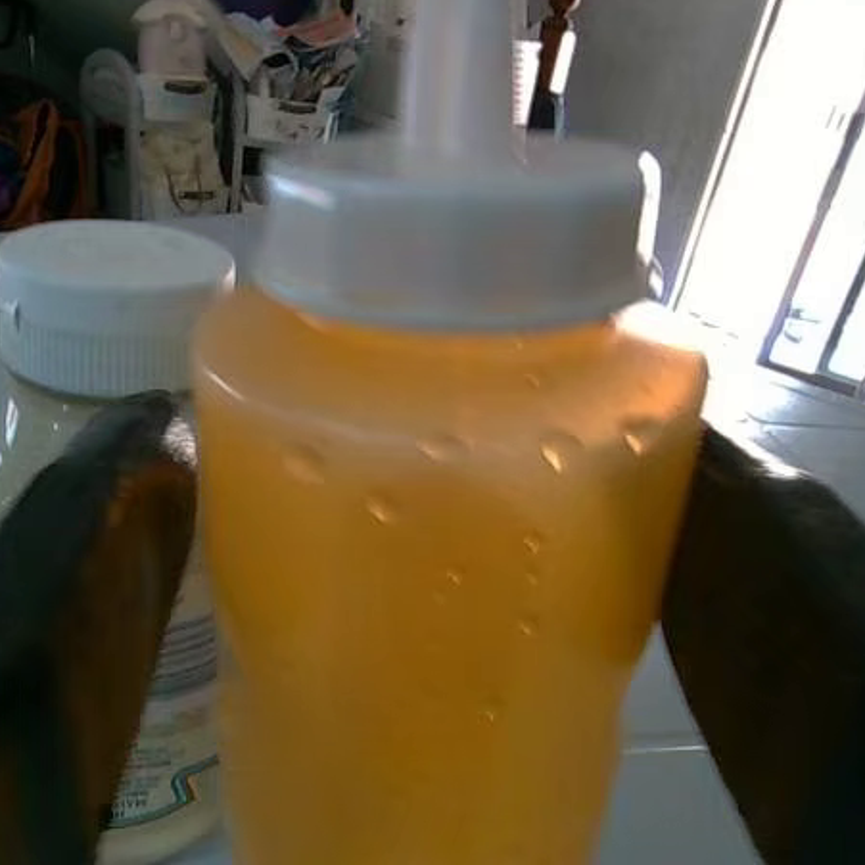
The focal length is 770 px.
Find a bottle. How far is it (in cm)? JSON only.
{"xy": [451, 424], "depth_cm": 6.6}
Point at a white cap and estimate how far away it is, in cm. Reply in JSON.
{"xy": [100, 300], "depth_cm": 12.1}
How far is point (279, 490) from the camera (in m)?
0.071
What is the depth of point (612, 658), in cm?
8.0
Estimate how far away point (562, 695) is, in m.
0.078
